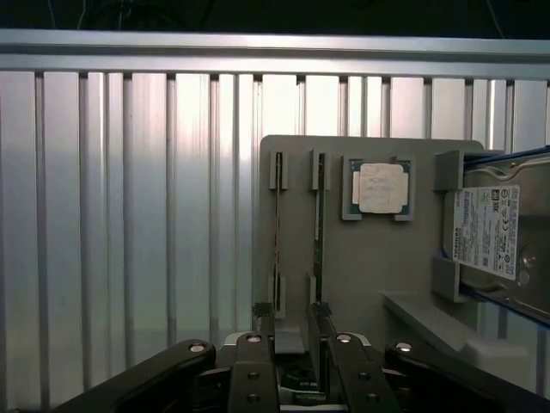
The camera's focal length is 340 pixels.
Camera-to-point (64,311) range? Roughly is fine. Tell me briefly.
About 0.31 meters from the camera.
Camera-to-point (212,277) range? Roughly is fine. Tell me briefly.
About 0.31 meters from the camera.
Camera-to-point (261,241) range? Roughly is fine. Tell me briefly.
About 0.31 meters from the camera.
Camera-to-point (302,274) range? Roughly is fine. Tell me briefly.
About 0.31 meters from the camera.
Camera-to-point (137,381) range? Roughly is fine. Tell me briefly.
About 0.08 meters from the camera.
Camera-to-point (312,59) range? Roughly is fine. Tell me briefly.
About 0.31 meters from the camera.
From the camera's point of view, is point (415,206) more than 0.1 meters away? Return a boolean.
True
